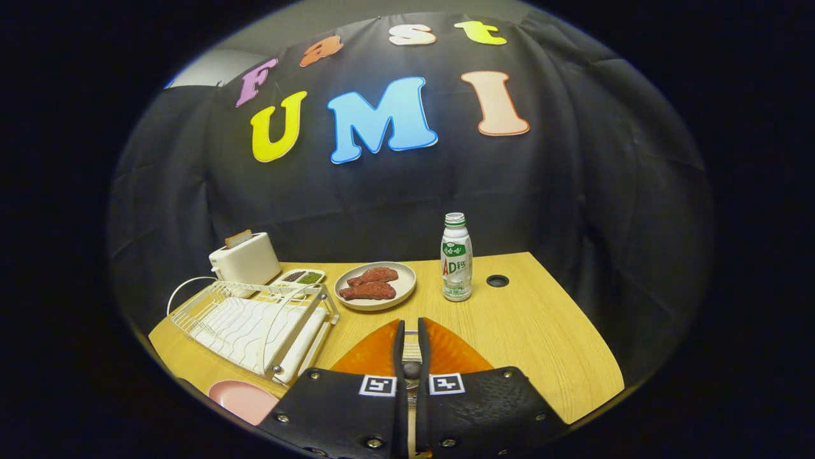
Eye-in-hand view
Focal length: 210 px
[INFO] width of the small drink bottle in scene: 59 mm
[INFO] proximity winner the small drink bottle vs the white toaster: The small drink bottle
